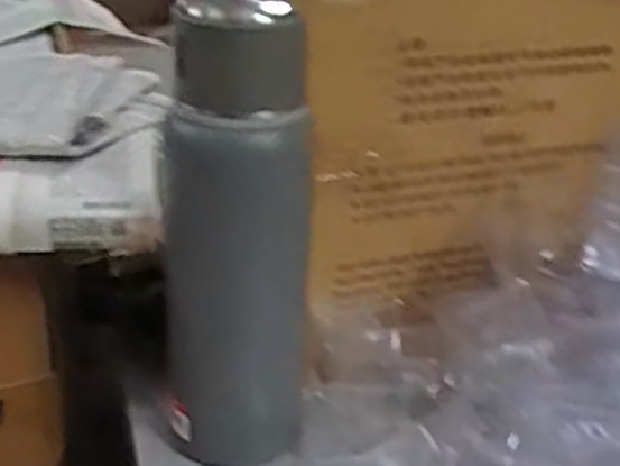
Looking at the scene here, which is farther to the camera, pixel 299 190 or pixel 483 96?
pixel 483 96

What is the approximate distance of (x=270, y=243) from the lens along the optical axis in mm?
496

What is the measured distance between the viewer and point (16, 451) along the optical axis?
65.3 centimetres

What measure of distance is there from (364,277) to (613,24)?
0.24m

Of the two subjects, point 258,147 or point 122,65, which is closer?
point 258,147

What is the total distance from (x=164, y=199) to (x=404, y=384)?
7.55 inches

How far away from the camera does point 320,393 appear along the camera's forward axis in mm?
574

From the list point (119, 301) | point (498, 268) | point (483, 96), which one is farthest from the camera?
point (119, 301)

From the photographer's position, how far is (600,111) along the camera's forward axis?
582 mm

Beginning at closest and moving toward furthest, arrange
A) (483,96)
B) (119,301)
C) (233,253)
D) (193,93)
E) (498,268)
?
(193,93), (233,253), (483,96), (498,268), (119,301)

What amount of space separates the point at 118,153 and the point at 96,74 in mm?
162

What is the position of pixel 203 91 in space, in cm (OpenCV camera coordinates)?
(-5.4, -7.1, 44.4)

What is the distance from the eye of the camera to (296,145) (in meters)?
0.46

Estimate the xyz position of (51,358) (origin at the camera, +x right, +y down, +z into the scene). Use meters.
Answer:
(-0.180, 0.087, 0.618)

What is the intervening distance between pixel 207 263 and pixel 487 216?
20.8 cm

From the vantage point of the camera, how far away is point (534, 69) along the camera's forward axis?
56.0 centimetres

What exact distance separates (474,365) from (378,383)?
0.06 metres

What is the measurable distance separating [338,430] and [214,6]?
10.71 inches

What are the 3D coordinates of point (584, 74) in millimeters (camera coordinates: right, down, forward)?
(181, -104, 578)

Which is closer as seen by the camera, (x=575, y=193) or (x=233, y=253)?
(x=233, y=253)

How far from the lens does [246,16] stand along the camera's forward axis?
429 millimetres

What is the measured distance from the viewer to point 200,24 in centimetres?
43.5

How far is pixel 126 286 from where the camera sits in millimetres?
697
